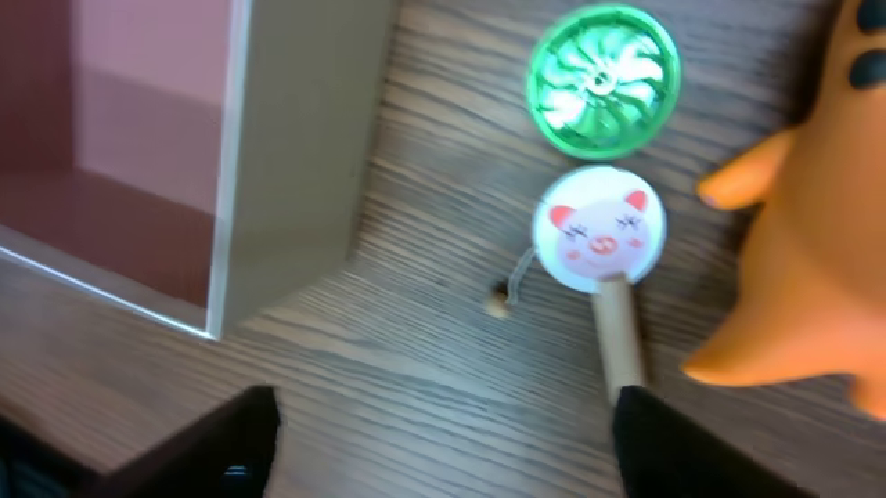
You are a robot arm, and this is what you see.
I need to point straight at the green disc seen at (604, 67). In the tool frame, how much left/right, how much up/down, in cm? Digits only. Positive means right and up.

[+5.6, +6.4]

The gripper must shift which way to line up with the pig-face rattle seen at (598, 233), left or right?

right

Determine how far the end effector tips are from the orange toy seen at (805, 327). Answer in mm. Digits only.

108

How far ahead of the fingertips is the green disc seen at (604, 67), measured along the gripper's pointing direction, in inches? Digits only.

3.7

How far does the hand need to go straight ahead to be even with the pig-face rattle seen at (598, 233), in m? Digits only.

0.085

